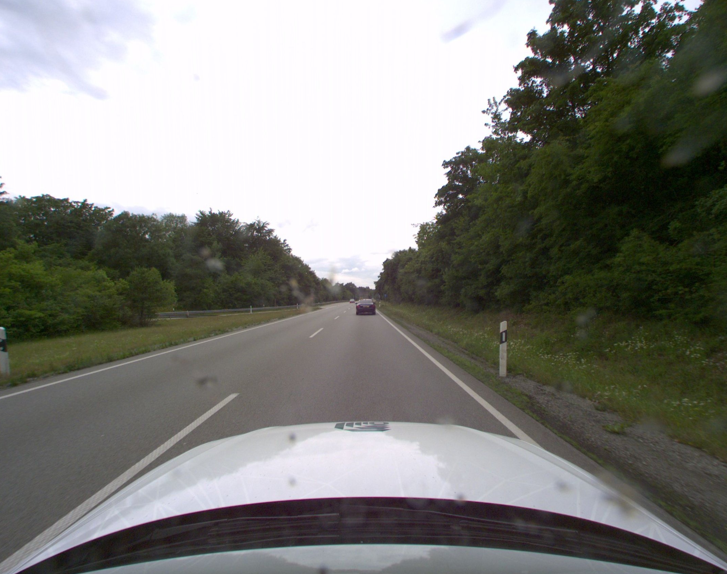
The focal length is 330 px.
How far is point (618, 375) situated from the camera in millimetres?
6831

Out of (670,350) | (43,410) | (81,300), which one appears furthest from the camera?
(81,300)

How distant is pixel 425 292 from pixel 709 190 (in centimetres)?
2673

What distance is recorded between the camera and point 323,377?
21.3 ft

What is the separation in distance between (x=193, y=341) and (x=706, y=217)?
51.2 feet

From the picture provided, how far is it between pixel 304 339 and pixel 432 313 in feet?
61.3

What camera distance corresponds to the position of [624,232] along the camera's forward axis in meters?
9.65

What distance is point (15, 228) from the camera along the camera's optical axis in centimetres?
4433

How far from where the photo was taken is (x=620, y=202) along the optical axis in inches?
464

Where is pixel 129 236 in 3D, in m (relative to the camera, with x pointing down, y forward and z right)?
(-7.39, 49.08, -35.20)

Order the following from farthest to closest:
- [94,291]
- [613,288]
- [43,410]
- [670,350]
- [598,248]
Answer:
[94,291] → [598,248] → [613,288] → [670,350] → [43,410]

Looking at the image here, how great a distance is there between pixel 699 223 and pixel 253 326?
1882 cm

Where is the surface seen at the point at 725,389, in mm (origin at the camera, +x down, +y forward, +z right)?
(1637, 5359, 5786)

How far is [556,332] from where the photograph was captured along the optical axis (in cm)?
1102

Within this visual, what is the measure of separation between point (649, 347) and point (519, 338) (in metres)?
4.76

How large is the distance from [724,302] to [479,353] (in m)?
4.71

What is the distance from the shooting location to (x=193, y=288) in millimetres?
50731

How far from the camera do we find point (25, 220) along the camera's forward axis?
49.3 m

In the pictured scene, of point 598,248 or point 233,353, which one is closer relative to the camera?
point 233,353

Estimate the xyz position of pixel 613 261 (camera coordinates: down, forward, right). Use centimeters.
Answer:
(-66, 884, 654)

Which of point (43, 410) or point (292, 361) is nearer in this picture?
point (43, 410)

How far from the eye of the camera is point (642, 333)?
7.92 meters

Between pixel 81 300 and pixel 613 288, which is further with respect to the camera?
pixel 81 300
